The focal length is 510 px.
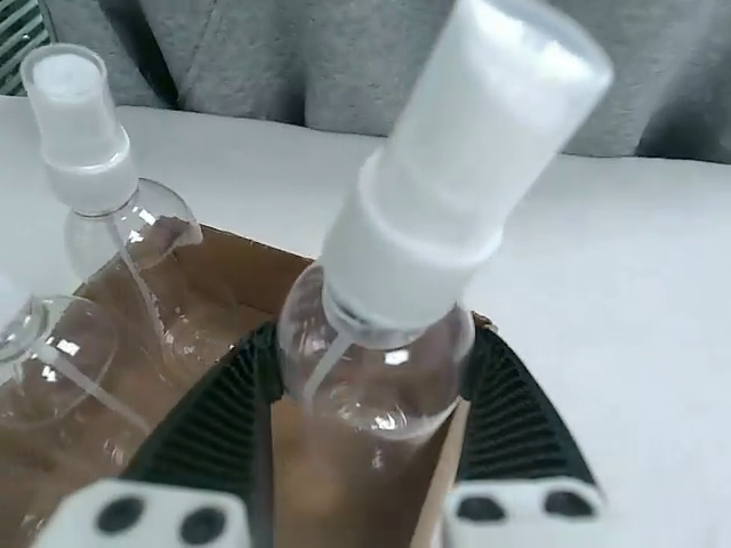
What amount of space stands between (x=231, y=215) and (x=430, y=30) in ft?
0.488

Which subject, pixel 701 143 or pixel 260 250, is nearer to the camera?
pixel 260 250

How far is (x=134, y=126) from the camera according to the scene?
0.346m

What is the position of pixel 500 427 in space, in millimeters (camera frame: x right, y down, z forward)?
(23, 29, 96)

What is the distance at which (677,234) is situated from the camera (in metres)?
0.280

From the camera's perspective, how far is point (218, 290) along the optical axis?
0.241 metres

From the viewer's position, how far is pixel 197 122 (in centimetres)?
34.7

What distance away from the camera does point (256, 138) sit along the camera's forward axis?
0.337 metres

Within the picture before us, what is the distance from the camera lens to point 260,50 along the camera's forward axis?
309 mm

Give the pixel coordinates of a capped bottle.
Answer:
(414, 257)

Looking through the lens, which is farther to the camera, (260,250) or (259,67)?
(259,67)

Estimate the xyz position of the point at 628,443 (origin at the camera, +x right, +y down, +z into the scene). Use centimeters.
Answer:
(10.4, 7.0, 21.3)

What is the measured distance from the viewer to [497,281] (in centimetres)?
26.4

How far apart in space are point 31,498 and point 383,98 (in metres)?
0.263

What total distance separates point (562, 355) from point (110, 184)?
7.72 inches

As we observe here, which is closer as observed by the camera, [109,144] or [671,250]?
[109,144]

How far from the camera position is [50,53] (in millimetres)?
124

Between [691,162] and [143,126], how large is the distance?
350 millimetres
